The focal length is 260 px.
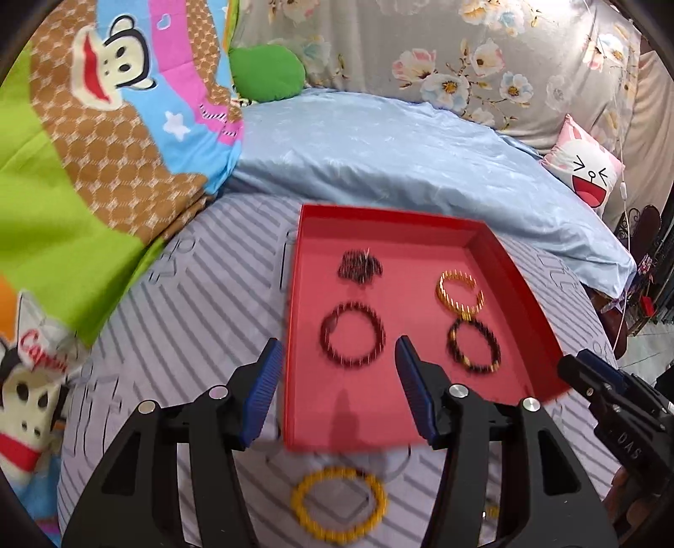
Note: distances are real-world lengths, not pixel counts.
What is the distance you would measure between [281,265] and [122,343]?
7.60 inches

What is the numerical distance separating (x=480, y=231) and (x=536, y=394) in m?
0.219

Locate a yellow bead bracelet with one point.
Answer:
(297, 502)

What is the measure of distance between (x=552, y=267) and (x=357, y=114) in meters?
0.677

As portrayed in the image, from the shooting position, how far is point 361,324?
23.4 centimetres

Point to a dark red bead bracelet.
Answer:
[381, 333]

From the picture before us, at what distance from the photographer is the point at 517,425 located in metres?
0.057

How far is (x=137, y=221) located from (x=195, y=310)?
0.147m

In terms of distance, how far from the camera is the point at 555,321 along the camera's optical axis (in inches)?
9.98

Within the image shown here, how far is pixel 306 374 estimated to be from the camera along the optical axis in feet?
0.636

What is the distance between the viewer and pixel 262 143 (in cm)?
42.8

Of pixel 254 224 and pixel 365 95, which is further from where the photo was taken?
pixel 365 95

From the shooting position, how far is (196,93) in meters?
0.381

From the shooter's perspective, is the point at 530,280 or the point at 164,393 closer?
the point at 164,393

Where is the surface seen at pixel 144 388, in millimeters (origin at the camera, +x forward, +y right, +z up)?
(158, -164, -97)

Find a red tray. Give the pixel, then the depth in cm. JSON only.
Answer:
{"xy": [379, 215], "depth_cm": 29.2}

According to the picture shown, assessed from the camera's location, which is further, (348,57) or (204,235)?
(348,57)

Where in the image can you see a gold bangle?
(442, 291)

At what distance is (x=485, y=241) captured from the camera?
299 millimetres

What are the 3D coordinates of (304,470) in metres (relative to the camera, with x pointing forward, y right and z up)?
(0.142, -0.023, -0.137)

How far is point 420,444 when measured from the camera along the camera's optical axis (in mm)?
160
